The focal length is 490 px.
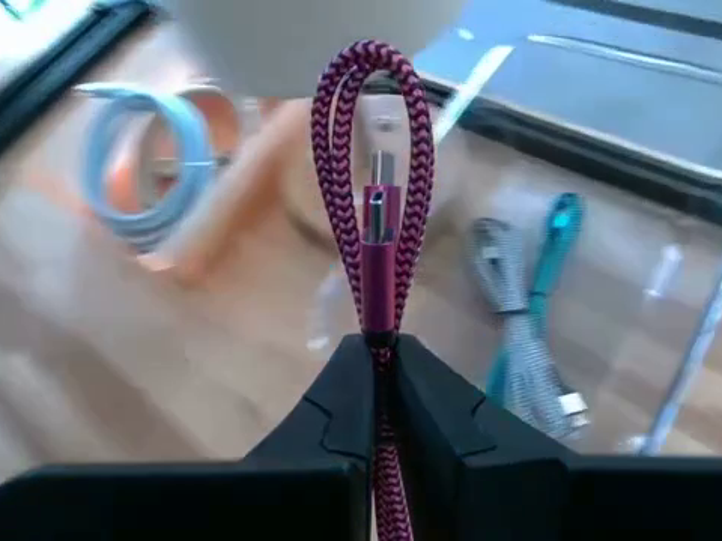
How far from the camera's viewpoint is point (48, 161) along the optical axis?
1.648 ft

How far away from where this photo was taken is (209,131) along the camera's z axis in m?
0.46

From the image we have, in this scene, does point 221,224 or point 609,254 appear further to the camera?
point 221,224

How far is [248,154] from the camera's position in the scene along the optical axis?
14.57 inches

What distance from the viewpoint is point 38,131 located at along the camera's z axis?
0.53m

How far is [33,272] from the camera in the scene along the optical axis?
1.425 ft

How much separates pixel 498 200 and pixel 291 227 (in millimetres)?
166

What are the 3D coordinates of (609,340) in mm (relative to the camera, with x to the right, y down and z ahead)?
(158, 44, 314)

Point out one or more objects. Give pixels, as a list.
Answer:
- folded pink braided cable (373,166)
- teal cable (543,293)

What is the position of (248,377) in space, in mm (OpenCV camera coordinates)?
(-81, 78, 348)

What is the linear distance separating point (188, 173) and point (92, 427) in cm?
20.7

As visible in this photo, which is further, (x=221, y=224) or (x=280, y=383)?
(x=221, y=224)

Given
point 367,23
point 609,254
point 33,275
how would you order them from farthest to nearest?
point 33,275 → point 609,254 → point 367,23

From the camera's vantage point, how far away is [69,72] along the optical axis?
0.55 metres

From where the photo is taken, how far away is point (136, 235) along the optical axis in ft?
1.30

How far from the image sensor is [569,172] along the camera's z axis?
1.233 feet

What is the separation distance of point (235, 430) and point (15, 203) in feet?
1.17

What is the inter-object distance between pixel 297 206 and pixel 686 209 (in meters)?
0.28
